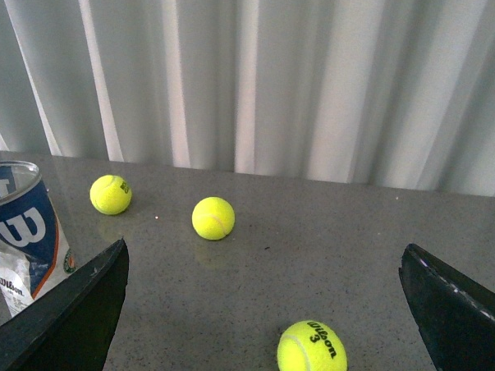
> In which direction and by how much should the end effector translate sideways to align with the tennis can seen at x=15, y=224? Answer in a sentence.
The left/right gap between the gripper fingers and the tennis can seen at x=15, y=224 measures 7 in left.
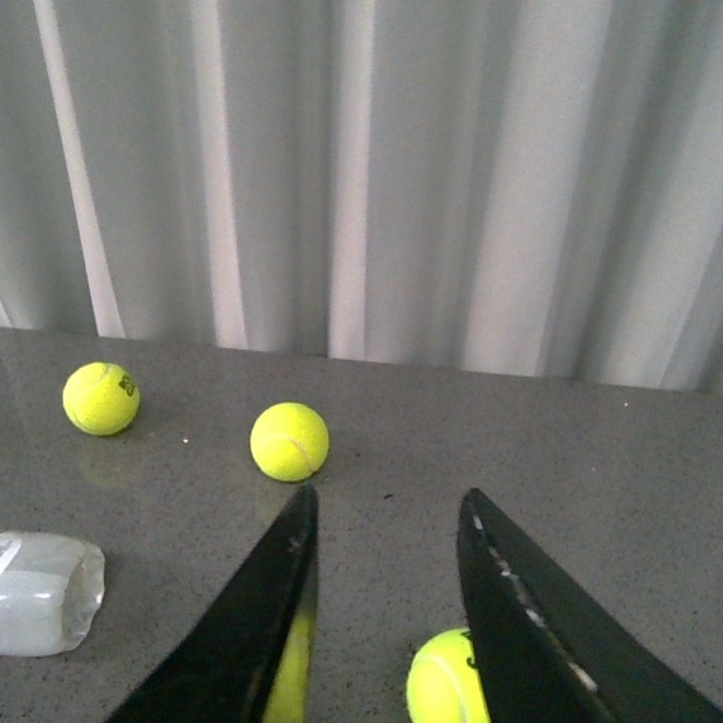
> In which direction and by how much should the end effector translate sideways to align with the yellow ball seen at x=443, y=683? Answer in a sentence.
The left/right gap between the gripper fingers and the yellow ball seen at x=443, y=683 measures 2 in right.
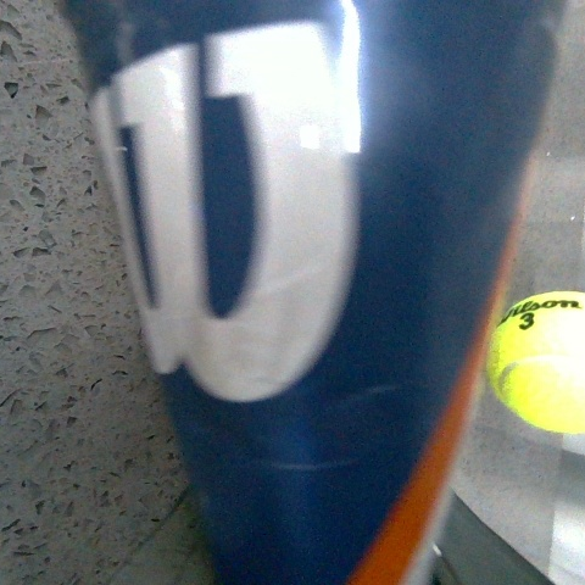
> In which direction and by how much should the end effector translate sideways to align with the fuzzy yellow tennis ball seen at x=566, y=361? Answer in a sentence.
The left/right gap between the gripper fingers and the fuzzy yellow tennis ball seen at x=566, y=361 measures 5 in right.
